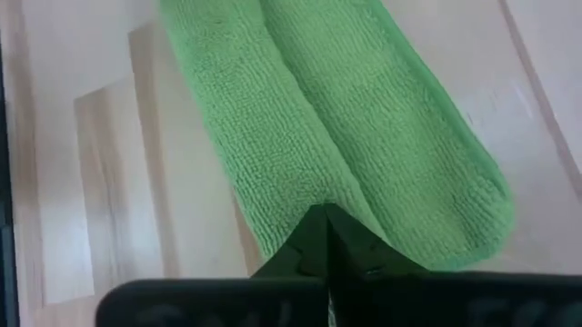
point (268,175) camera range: 4 in.
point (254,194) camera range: 4 in.
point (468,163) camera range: 4 in.
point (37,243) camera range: 6 in.
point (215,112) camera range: 5 in.
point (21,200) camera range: 7 in.
